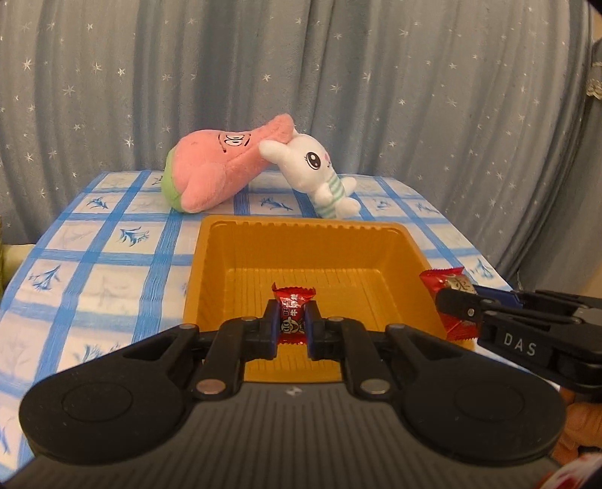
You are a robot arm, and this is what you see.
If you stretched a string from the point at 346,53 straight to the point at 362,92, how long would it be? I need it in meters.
0.108 m
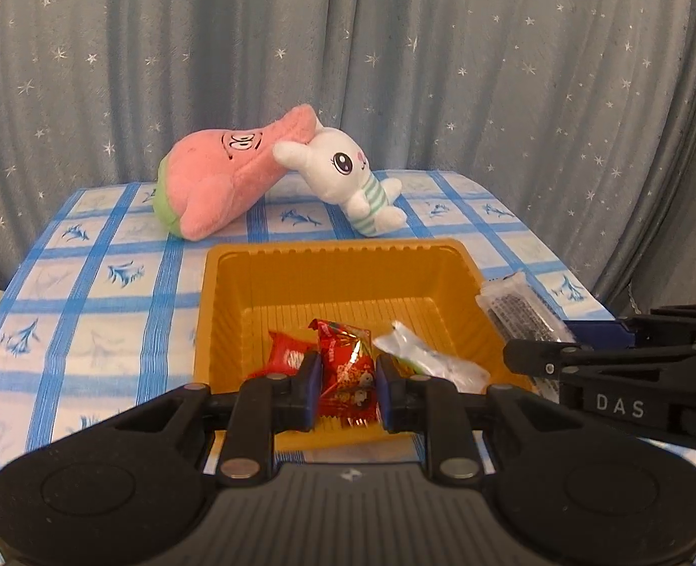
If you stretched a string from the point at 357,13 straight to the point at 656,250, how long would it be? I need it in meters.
1.253 m
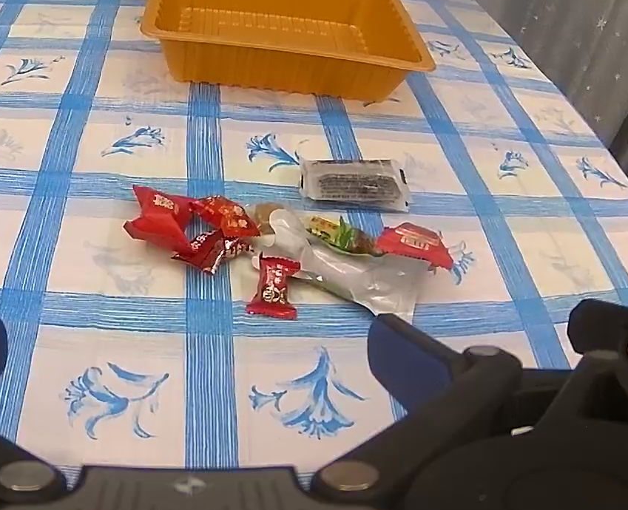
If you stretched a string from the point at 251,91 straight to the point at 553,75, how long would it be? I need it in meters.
1.085 m
